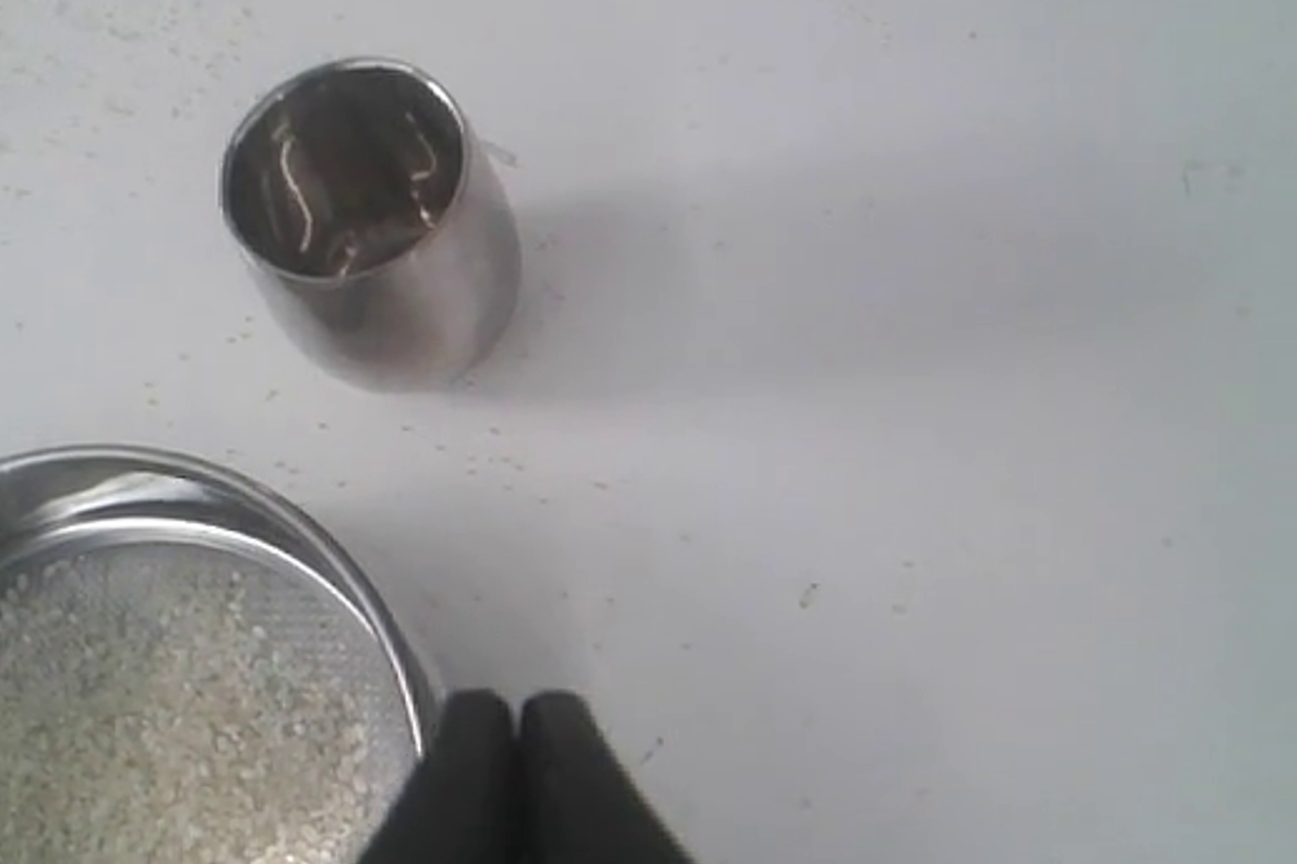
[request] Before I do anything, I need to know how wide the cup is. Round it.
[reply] Somewhere near 7 centimetres.
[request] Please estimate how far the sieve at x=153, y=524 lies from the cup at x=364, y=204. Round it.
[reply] Somewhere around 11 centimetres.
